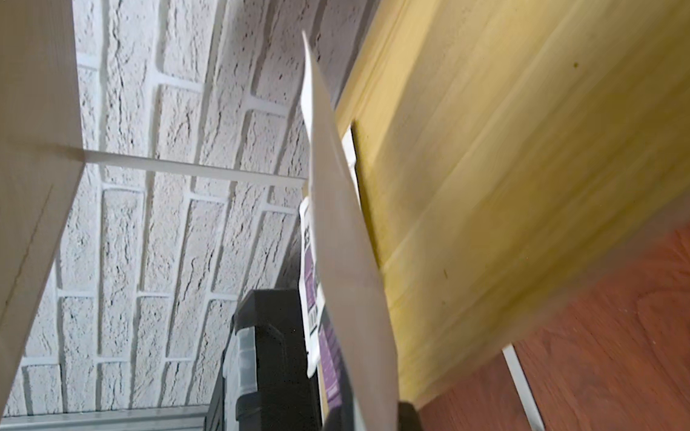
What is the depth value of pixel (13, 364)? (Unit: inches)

8.4 in

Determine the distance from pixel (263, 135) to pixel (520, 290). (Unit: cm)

40.3 cm

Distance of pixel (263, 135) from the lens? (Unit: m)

0.476 m

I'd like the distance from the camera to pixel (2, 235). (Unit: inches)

7.1 in

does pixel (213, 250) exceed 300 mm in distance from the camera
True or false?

true

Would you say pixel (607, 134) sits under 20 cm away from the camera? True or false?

true

